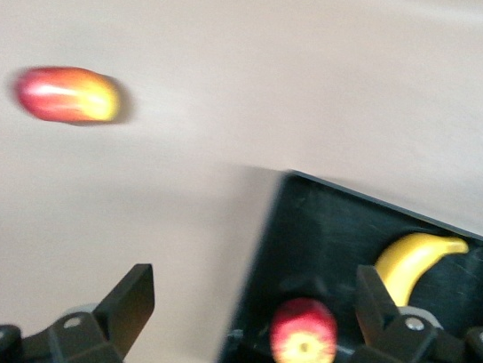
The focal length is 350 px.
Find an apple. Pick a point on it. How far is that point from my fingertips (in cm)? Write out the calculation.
Where the fingertips would meet: pixel (254, 283), depth ≈ 16.4 cm
Apple: pixel (302, 331), depth ≈ 34.7 cm
Ahead = object depth - fingertip depth = 34.7 - 16.4 = 18.3 cm
Right of the fingertips ≈ 3.7 cm
Down from the fingertips ≈ 11.8 cm
Total distance = √(ahead² + right² + down²) = √(18.3² + 3.7² + 11.8²) = 22.1 cm
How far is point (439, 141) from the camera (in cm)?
40.1
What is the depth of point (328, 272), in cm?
41.0
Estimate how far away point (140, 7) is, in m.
0.422
